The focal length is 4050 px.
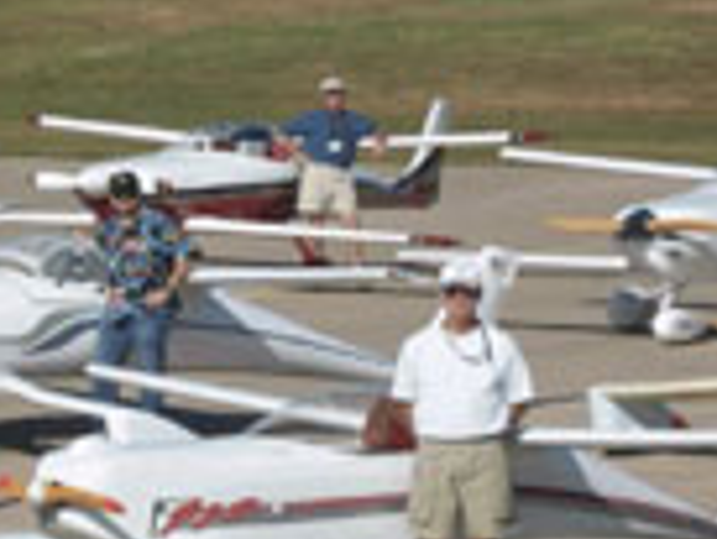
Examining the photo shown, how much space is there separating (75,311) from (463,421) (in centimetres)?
781

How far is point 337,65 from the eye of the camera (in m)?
66.5

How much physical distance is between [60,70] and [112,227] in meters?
43.0

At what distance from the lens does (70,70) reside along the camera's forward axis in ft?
220

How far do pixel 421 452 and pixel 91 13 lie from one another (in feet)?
196

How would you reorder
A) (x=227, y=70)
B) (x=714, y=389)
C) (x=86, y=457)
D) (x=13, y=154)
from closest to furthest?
(x=86, y=457) < (x=714, y=389) < (x=13, y=154) < (x=227, y=70)

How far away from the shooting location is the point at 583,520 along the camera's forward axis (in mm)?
18453

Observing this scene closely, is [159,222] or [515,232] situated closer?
[159,222]

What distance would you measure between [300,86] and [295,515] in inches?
1851

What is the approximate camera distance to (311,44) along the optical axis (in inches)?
2715

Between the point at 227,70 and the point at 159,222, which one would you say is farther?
the point at 227,70

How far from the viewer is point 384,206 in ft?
133

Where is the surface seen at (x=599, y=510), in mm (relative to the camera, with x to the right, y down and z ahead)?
(1092, 1099, 18491)

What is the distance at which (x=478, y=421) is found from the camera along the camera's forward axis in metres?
17.6

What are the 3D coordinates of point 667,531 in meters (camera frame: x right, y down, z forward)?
(1.43, 1.22, 18.89)

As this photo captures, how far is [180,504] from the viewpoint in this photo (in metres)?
17.4

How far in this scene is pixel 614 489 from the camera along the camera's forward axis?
1861cm

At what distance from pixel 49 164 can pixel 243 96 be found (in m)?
12.4

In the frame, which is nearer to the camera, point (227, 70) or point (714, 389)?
point (714, 389)

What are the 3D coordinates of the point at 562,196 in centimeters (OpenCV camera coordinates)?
(230, -83, 4593)

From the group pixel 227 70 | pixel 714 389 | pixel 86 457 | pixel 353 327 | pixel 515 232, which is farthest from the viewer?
pixel 227 70

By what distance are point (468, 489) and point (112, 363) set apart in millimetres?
7217

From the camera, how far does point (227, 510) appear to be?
17522mm
